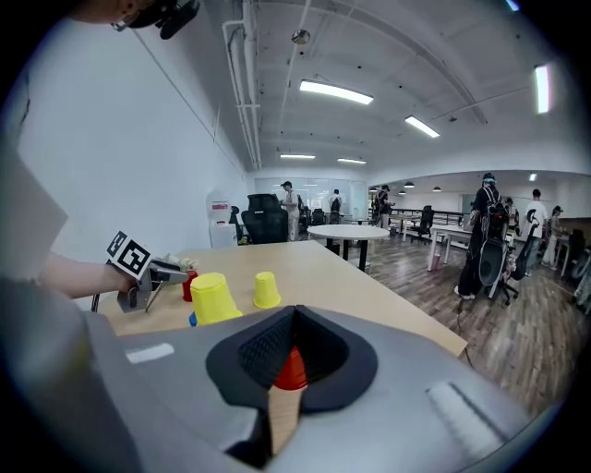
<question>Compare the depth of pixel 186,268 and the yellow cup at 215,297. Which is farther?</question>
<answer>Pixel 186,268.</answer>
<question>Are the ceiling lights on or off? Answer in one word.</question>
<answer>On</answer>
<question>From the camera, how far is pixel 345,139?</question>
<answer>4.48 m.</answer>
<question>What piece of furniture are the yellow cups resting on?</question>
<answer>A light wooden table</answer>
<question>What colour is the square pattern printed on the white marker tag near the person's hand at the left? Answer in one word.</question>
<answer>Black</answer>
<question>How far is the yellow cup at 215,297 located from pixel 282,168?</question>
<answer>5.72 m.</answer>
